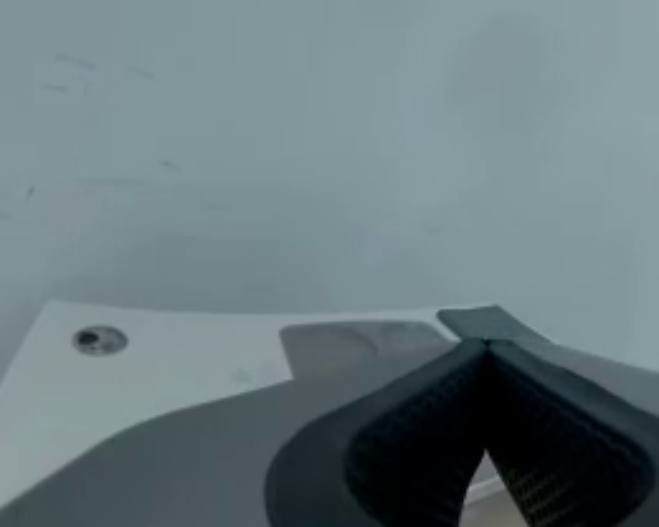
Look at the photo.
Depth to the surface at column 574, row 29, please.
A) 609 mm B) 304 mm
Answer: A)
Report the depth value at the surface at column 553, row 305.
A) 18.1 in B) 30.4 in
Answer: B)
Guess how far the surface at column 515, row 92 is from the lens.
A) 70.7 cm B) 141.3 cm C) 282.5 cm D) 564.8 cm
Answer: A)
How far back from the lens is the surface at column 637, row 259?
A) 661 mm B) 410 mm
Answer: A)
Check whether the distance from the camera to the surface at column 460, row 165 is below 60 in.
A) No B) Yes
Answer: B)
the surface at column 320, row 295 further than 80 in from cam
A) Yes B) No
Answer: B)
